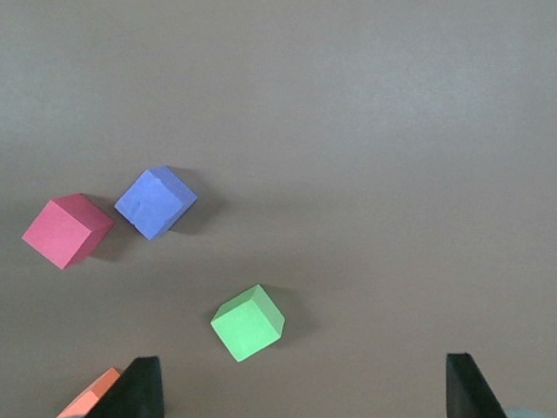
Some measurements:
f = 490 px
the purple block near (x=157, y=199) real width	73 millimetres
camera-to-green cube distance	566 millimetres
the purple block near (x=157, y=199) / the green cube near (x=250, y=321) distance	177 millimetres
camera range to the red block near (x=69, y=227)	547 millimetres
